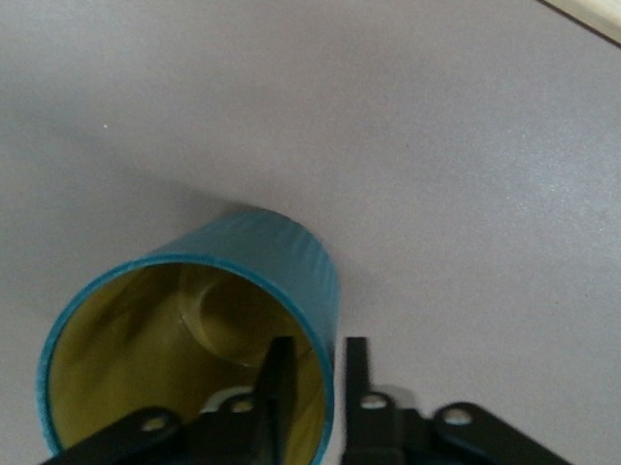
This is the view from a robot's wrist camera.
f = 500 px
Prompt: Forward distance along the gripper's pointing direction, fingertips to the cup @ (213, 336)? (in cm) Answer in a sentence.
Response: The along-axis distance from the fingertips to the cup @ (213, 336) works out to 5.3 cm.

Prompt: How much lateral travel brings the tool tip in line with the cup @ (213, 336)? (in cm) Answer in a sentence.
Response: The lateral shift required before the jaws line up with the cup @ (213, 336) is 5.0 cm left.

